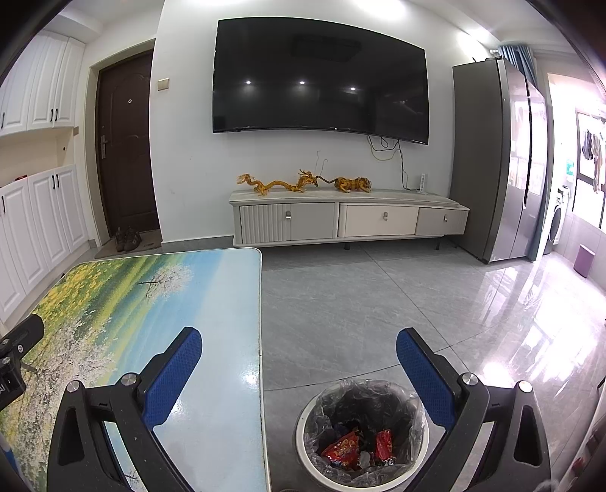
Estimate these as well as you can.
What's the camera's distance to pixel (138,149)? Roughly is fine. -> 165 centimeters
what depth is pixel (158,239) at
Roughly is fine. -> 181 centimeters
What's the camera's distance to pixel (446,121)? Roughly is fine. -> 144 centimeters
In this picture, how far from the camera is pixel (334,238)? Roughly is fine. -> 145 centimeters
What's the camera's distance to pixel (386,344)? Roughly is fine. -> 85 centimeters
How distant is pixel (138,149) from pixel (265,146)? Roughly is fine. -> 141 centimeters
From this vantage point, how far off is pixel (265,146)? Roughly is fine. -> 137 centimeters
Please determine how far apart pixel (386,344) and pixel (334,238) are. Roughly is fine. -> 78 centimeters
